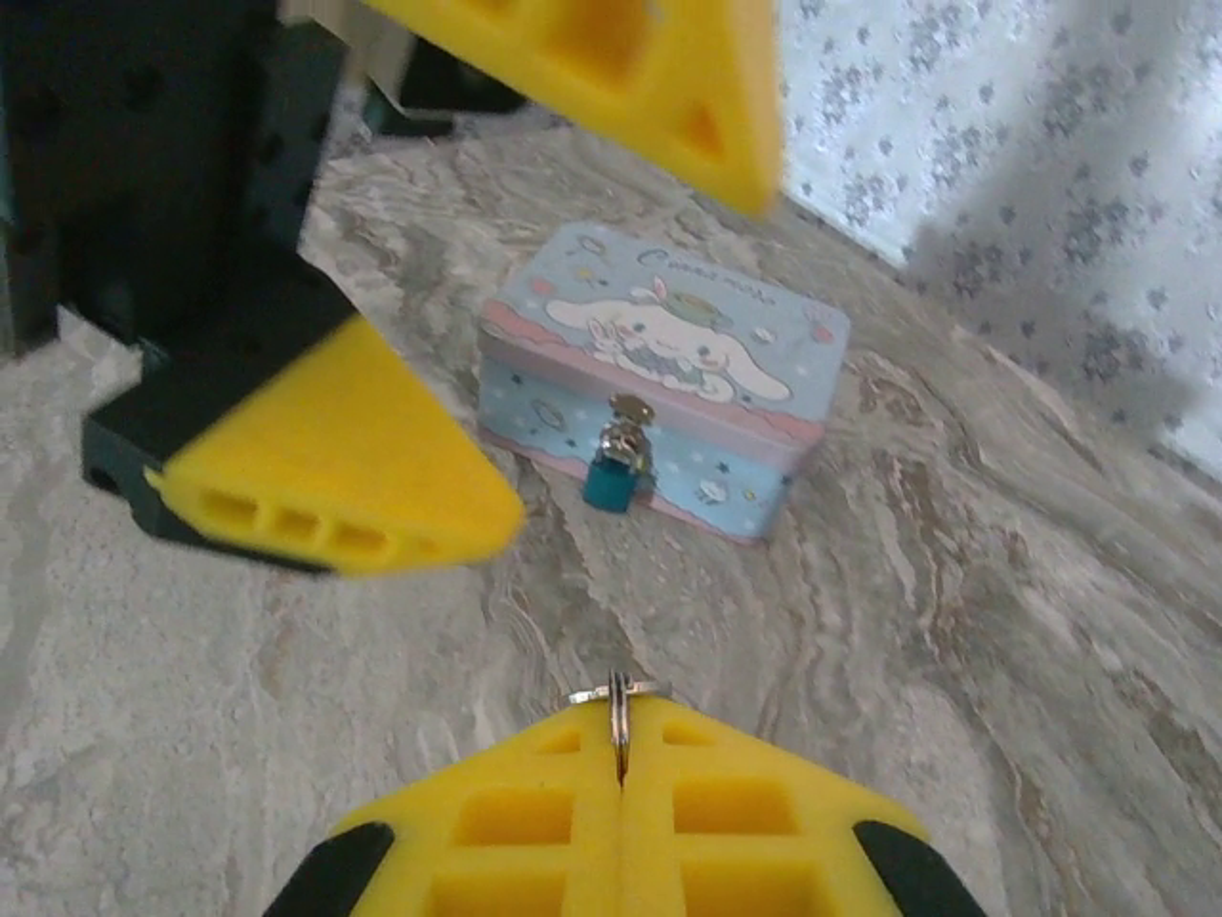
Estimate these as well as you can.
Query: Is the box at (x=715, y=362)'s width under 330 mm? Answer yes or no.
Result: yes
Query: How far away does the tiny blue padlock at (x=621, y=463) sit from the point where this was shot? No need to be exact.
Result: 374 mm
